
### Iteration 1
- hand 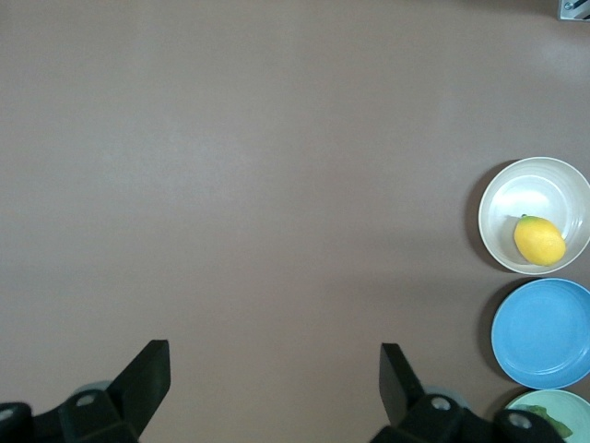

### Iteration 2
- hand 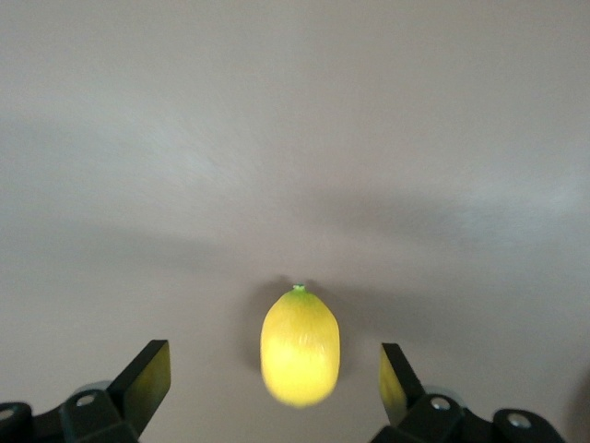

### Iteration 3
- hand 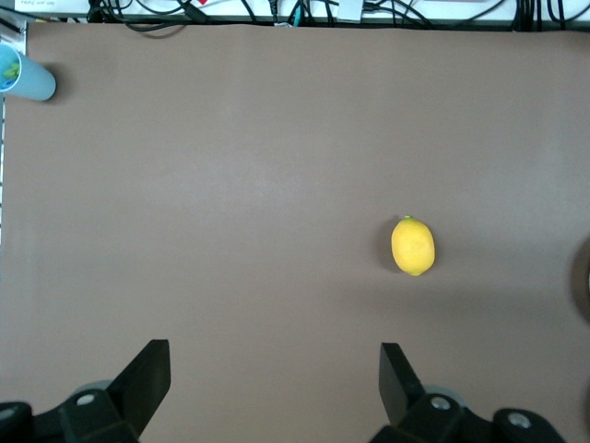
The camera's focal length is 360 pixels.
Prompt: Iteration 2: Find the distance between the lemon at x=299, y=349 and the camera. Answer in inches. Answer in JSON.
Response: {"value_in": 10.2}

